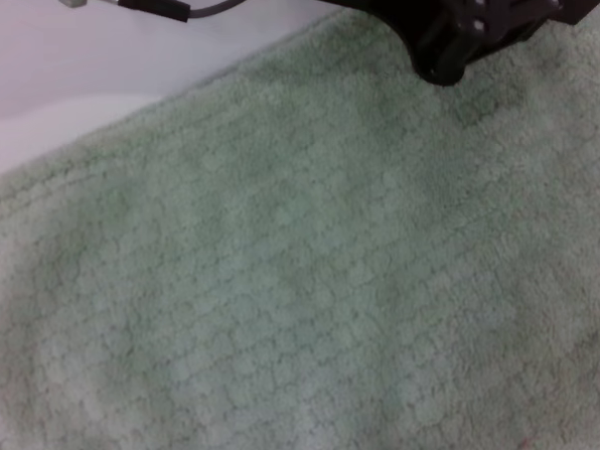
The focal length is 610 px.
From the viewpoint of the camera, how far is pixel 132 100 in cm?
26.0

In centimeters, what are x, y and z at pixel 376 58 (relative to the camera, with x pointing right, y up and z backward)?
(3.2, 6.9, -25.3)

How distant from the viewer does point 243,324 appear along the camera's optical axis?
0.734ft

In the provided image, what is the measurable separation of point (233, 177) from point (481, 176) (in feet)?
0.316

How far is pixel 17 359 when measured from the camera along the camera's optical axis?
0.228 m

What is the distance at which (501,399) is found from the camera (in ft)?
0.678

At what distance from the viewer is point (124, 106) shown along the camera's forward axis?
0.852 ft

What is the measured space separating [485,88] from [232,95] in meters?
0.103

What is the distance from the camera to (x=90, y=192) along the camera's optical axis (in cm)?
24.7

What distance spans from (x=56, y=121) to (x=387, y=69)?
0.140 m

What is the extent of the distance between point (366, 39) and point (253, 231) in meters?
0.095

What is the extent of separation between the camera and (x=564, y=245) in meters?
0.221

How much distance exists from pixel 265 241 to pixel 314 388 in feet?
0.188

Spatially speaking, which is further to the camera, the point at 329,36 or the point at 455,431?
the point at 329,36

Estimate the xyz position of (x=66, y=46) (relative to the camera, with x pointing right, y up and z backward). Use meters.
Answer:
(-0.103, 0.079, -0.273)

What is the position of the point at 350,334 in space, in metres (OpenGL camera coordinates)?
(0.018, -0.039, -0.219)

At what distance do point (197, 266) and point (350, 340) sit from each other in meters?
0.064

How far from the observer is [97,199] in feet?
0.805

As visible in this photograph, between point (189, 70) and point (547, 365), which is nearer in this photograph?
point (547, 365)

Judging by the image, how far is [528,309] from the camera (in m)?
0.215
